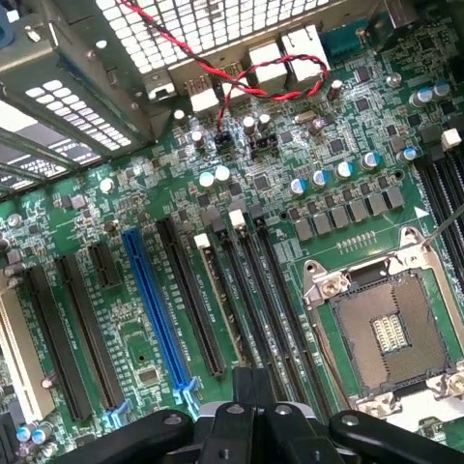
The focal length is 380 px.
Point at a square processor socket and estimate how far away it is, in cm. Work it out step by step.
Position in the image: (395, 348)
Edge pixels: (373, 284), (408, 385)
Size in the image = √((408 − 373)² + (385 − 284)²) = 107 px
Physical size ≈ 5.8 cm
Depth = focal length × physical size ÷ size in the image = 380 × 5.8 ÷ 107 = 20.6 cm
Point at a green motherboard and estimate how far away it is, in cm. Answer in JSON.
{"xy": [114, 227], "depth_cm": 21.7}
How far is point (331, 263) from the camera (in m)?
0.21
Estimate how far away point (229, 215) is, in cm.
19.6
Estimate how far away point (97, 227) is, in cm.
22.0
